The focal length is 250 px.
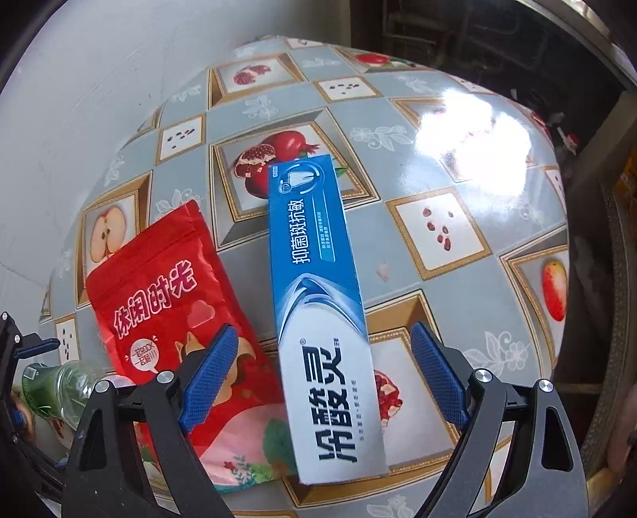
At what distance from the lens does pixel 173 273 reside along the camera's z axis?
5.80 inches

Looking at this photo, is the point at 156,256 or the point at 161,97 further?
the point at 161,97

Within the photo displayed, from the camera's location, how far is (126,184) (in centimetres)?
20.1

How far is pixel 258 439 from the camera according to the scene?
0.392ft

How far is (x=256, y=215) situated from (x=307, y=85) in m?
0.19

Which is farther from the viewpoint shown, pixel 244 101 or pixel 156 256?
pixel 244 101

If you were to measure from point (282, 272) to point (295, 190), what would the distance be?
0.171 ft

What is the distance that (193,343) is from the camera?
139 mm

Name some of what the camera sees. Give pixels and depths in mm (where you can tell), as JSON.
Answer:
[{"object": "white wall", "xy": [79, 79]}, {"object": "red bag", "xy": [167, 303], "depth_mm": 144}, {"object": "bottle", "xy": [59, 386]}, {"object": "grey fruit-patterned cloth", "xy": [458, 223], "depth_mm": 166}]

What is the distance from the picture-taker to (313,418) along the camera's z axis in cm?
9.8

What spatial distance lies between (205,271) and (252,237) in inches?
1.70

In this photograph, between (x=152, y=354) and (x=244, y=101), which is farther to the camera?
(x=244, y=101)

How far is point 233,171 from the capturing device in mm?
197

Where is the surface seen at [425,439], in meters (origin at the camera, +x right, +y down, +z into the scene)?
(0.063, 0.113, 0.117)

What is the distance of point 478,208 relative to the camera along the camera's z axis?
0.554 feet

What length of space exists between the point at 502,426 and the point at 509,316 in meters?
0.08

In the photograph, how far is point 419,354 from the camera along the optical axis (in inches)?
3.95

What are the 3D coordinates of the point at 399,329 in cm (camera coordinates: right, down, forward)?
(4.6, 4.2, 14.5)
